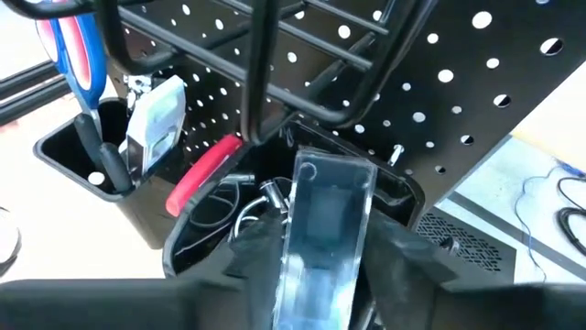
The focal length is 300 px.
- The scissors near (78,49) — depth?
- 8.4 inches.
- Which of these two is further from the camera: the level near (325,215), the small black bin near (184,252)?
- The small black bin.
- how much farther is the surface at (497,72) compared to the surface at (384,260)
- 1.5 inches.
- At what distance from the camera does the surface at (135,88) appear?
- 8.7 inches.
